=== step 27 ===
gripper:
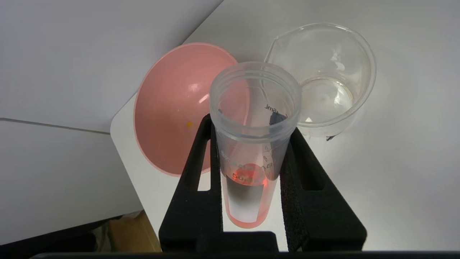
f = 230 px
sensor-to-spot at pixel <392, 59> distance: 24 cm
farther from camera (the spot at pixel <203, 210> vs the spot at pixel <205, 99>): the spot at pixel <205, 99>
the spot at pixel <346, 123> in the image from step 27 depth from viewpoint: 25 cm
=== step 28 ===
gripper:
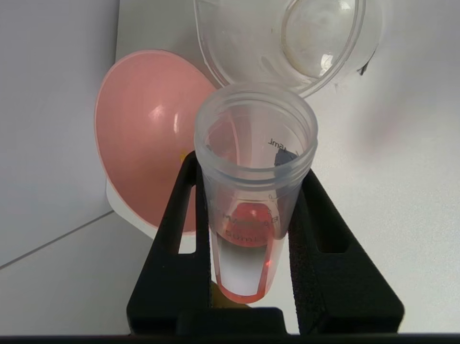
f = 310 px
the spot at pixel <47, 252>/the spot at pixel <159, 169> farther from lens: the spot at pixel <47, 252>
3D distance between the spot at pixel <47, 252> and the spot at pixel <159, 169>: 19 cm
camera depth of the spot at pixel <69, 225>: 39 cm
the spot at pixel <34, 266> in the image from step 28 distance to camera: 36 cm
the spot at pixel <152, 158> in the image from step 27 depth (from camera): 27 cm
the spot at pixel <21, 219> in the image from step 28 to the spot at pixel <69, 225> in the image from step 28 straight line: 7 cm
